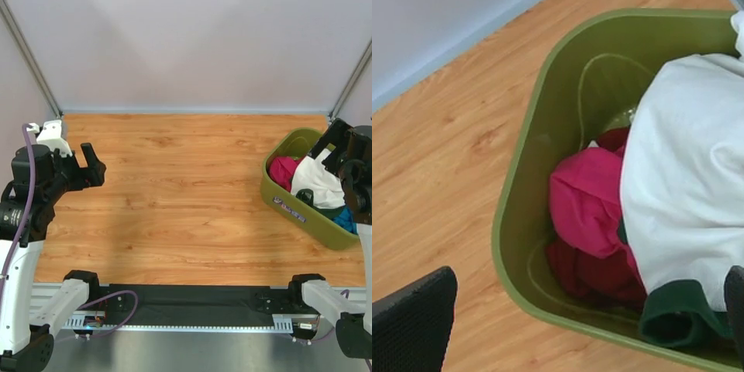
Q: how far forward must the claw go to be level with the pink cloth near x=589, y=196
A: 211 millimetres
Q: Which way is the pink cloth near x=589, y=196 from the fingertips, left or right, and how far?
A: left 4 millimetres
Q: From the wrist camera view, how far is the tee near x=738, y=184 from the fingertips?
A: 196 millimetres
